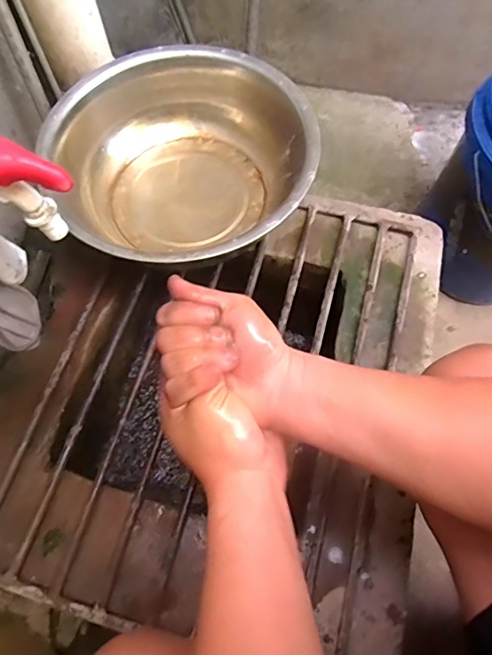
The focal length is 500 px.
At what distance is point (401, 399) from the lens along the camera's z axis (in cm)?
36.8

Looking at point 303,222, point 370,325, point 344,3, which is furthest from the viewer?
point 344,3

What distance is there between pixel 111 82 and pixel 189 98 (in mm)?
121

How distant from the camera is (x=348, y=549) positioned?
1.909ft

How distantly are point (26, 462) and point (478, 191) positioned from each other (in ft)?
2.42

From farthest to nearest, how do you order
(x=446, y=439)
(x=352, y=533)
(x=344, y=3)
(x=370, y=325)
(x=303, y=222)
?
(x=344, y=3) > (x=303, y=222) > (x=370, y=325) > (x=352, y=533) > (x=446, y=439)

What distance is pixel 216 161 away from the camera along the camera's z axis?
0.83m

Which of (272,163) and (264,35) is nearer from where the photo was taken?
(272,163)

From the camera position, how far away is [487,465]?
0.34m

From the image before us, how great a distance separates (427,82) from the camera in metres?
1.07

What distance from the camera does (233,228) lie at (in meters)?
0.76

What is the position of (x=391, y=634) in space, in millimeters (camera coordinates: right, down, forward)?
(162, 343, 560)

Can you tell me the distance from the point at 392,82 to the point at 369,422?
0.97 metres

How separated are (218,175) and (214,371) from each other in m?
0.51

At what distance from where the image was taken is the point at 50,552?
1.931 ft

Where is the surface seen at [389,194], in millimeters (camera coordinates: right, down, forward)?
(295, -273, 1033)

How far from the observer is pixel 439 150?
111.9cm

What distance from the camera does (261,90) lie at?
0.76 metres

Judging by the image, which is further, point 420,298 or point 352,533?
point 420,298

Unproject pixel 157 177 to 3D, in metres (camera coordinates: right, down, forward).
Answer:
(-0.143, -0.244, 0.815)

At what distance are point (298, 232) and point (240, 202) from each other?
0.10 metres

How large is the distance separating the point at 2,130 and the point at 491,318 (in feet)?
3.06

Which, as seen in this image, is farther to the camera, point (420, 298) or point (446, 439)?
point (420, 298)
